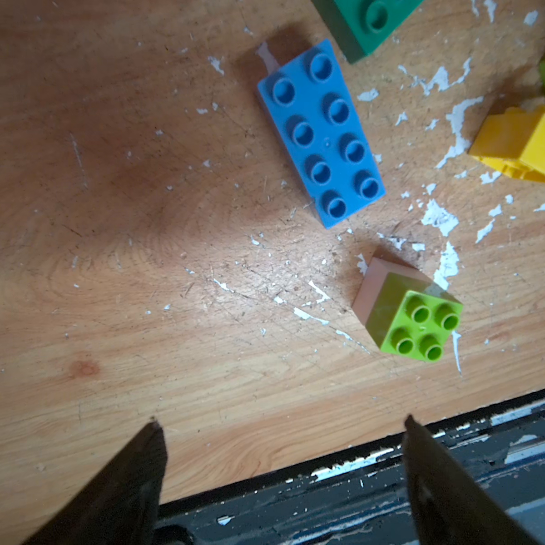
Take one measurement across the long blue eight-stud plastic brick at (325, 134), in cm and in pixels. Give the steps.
Physical size ≈ 3.2 cm
Endpoints: (288, 153), (359, 119)
Apparent size = √((359 − 288)² + (153 − 119)²) = 79 px
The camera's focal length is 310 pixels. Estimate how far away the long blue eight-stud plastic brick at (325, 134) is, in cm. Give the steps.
Depth = focal length × physical size ÷ apparent size = 310 × 3.2 ÷ 79 = 12.6 cm
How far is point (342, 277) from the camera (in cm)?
17.3
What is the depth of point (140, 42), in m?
0.12
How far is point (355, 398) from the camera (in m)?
0.20
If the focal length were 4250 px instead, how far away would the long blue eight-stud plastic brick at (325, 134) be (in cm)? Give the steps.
Depth = focal length × physical size ÷ apparent size = 4250 × 3.2 ÷ 79 = 172.2 cm
